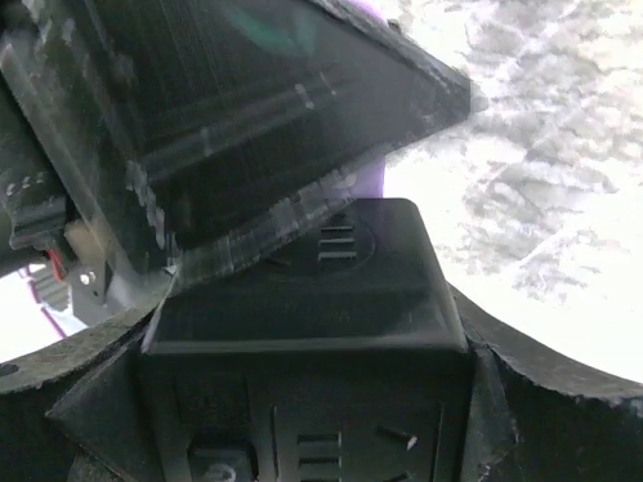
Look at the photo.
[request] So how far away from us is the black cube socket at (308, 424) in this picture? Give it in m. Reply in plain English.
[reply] It's roughly 0.095 m from the lens.
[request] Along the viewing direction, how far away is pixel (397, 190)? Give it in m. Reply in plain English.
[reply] The camera is 0.275 m from pixel (397, 190).
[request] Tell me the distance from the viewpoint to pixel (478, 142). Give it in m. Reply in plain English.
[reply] Its depth is about 0.241 m.
